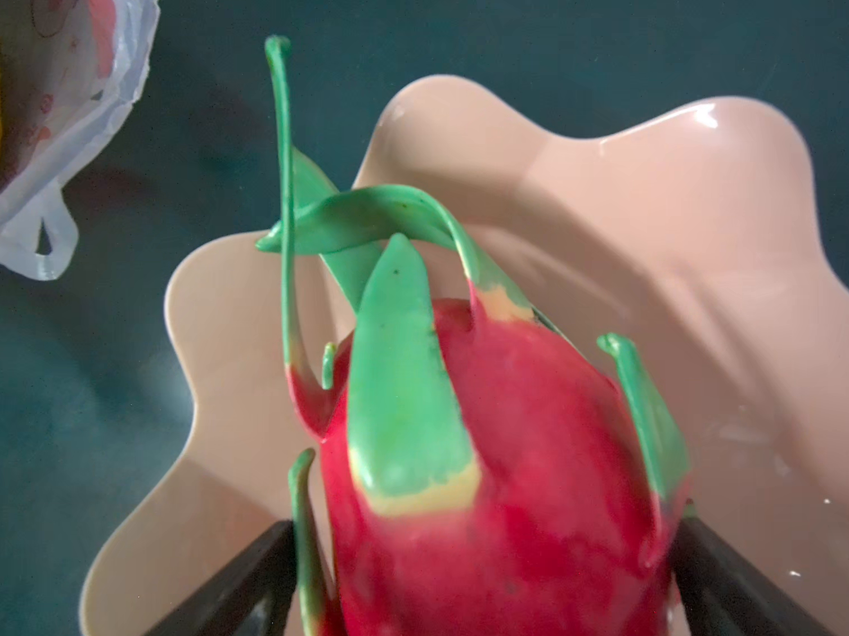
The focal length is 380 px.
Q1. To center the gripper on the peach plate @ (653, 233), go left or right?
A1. Right for the peach plate @ (653, 233).

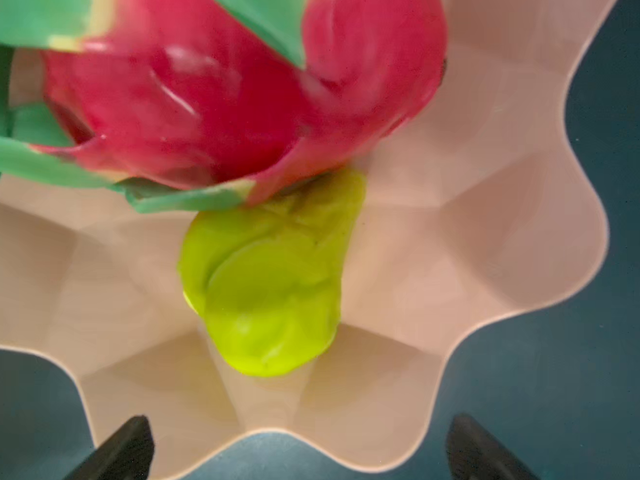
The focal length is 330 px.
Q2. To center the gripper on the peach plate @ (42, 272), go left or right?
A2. Left for the peach plate @ (42, 272).

